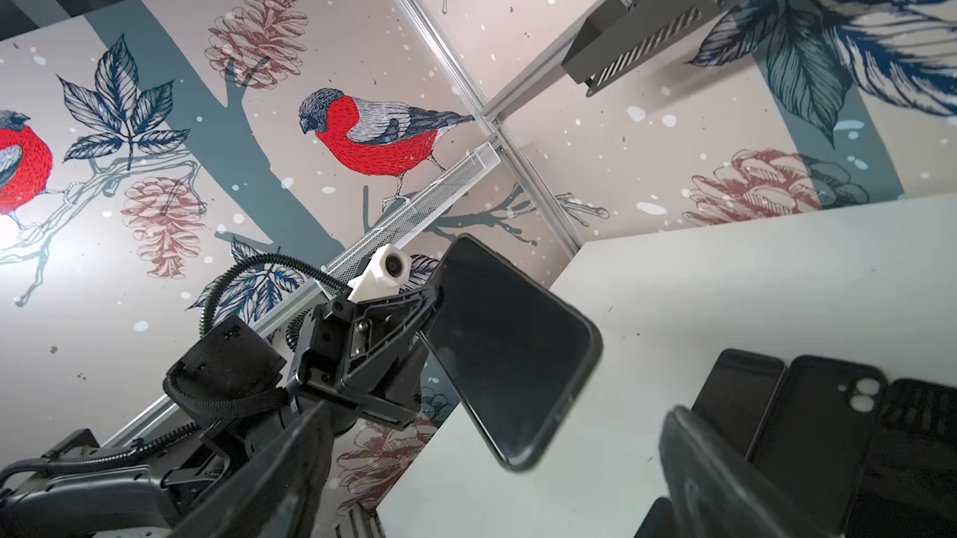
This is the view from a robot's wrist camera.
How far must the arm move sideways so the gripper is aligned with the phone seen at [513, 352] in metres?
Roughly 0.011 m to the right for the phone seen at [513, 352].
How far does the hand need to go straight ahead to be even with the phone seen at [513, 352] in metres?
Roughly 0.078 m.
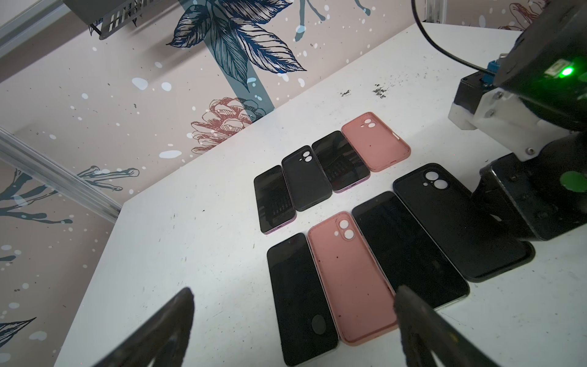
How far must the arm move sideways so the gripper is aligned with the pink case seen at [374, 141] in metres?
Roughly 0.166 m to the right for the pink case seen at [374, 141].
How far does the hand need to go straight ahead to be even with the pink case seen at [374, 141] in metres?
Roughly 0.328 m.
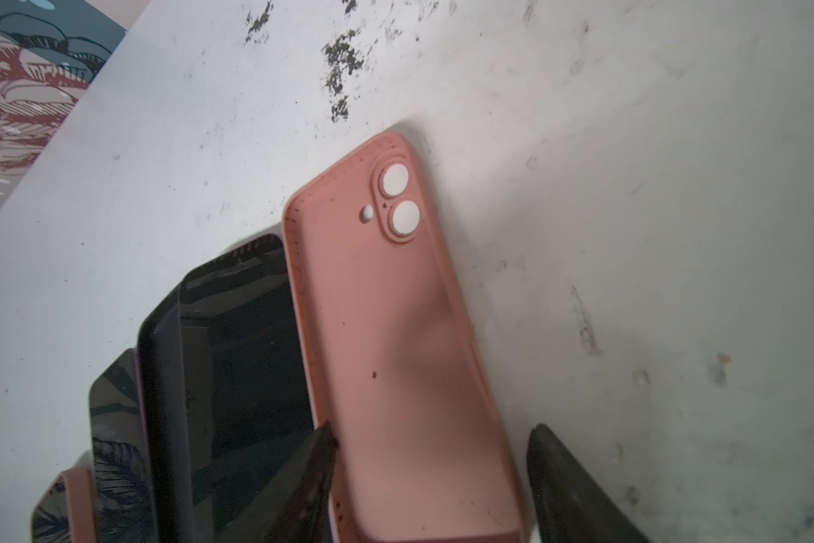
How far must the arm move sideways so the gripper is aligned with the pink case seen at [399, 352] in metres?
Roughly 0.012 m to the left for the pink case seen at [399, 352].
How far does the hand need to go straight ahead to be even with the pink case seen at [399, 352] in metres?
Roughly 0.031 m.
